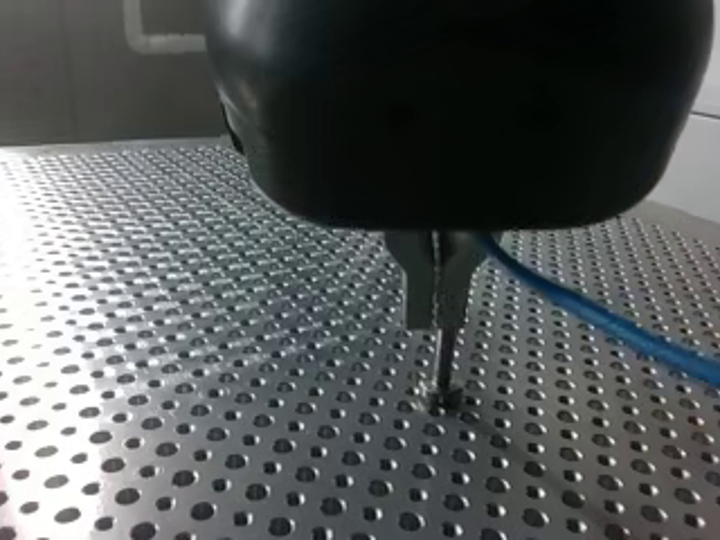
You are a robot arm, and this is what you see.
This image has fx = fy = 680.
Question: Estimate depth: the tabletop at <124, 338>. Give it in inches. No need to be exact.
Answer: 14 in

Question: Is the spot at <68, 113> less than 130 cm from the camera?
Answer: no

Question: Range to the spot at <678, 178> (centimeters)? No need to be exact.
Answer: 111 cm

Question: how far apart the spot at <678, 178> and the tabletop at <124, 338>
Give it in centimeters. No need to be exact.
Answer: 101 cm

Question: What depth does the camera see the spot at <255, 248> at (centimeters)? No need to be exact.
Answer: 48 cm

